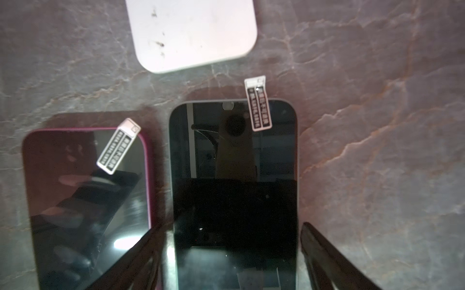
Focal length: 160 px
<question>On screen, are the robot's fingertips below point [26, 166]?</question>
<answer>Yes.</answer>
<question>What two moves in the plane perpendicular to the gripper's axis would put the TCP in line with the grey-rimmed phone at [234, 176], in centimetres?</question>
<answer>It's 0.2 cm to the right and 3.1 cm up in the gripper's frame.</answer>
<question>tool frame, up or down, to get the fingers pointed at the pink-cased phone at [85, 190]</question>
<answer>In the gripper's own frame, the vertical direction toward the pink-cased phone at [85, 190] is up.</answer>
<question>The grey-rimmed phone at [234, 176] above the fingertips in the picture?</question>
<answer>Yes.</answer>
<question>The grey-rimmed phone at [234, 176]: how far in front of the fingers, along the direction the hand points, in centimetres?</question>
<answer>Approximately 1.2 cm.</answer>
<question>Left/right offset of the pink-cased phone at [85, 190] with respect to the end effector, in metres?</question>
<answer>Should be 0.082 m to the left.</answer>
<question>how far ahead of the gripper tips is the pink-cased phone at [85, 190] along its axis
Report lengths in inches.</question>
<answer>About 0.3 in.</answer>
